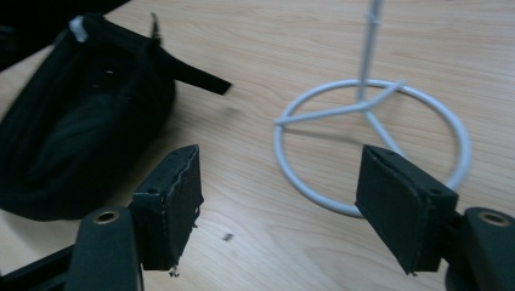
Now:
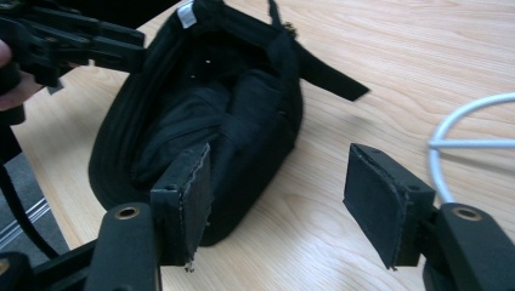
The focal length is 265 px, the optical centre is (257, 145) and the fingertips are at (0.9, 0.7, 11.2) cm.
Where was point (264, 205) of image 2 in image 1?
[137, 179]
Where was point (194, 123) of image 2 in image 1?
[88, 123]
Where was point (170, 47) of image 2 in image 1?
[68, 60]
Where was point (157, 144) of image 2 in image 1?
[50, 145]
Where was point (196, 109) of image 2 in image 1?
[91, 112]
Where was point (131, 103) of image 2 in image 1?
[28, 111]
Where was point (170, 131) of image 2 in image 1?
[64, 132]
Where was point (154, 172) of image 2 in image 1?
[47, 171]
